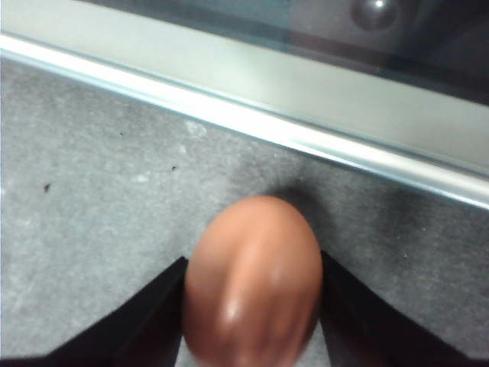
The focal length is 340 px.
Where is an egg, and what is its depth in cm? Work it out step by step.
Location: (254, 275)
Edges: (185, 281), (322, 281)
Apparent size = 322 - 185 = 137 px
Real size ≈ 3.8 cm
Depth = focal length * real size / apparent size = 340 * 3.8 / 137 = 9.4 cm
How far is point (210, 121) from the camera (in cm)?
11.9
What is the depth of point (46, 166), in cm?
15.0
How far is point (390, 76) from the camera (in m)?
0.117
